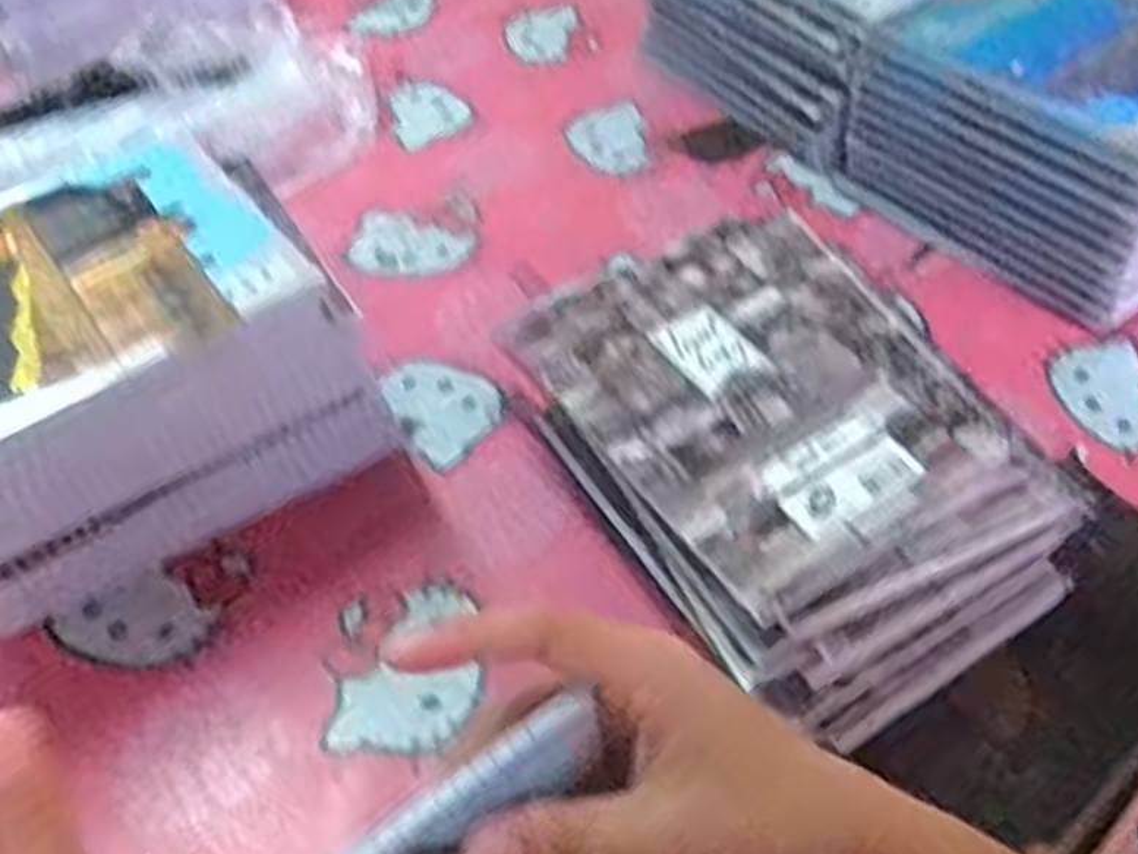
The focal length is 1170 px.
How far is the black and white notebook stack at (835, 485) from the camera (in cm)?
55.0
